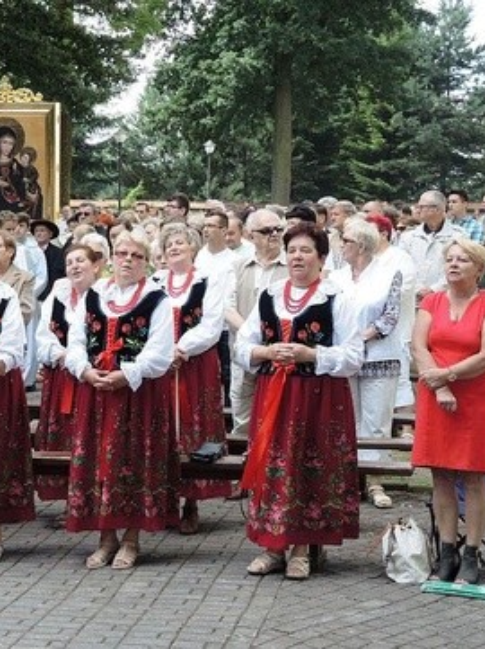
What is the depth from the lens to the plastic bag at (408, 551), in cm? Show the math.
Edges: (405, 518), (405, 584)
Physical size across the view ≈ 34.7 cm
Apparent size = 584 − 518 = 66 px
Focal length ≈ 1660 px
Depth = focal length × physical size ÷ apparent size = 1660 × 34.7 ÷ 66 = 872.8 cm
